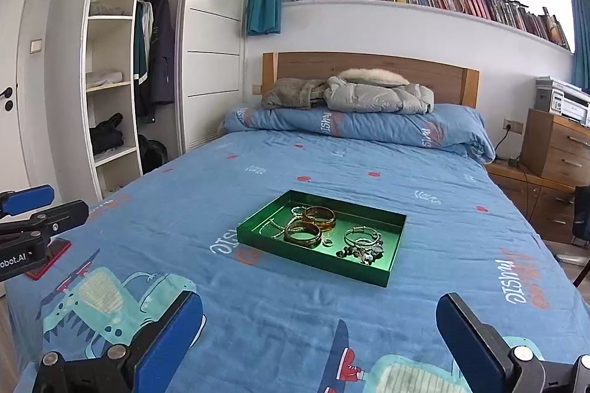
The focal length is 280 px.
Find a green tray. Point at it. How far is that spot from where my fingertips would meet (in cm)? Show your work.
Where the fingertips would meet: pixel (322, 288), depth ~ 12.9 cm
Green tray: pixel (313, 258), depth ~ 47.2 cm
Forward = object depth - fingertip depth = 47.2 - 12.9 = 34.3 cm
Right of the fingertips ~ -1.2 cm
Down from the fingertips ~ 4.3 cm
Straight-line distance = sqrt(forward**2 + right**2 + down**2) = sqrt(34.3**2 + (-1.2)**2 + 4.3**2) = 34.6 cm
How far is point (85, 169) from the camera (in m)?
0.920
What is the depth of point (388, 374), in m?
0.296
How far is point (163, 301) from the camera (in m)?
0.382
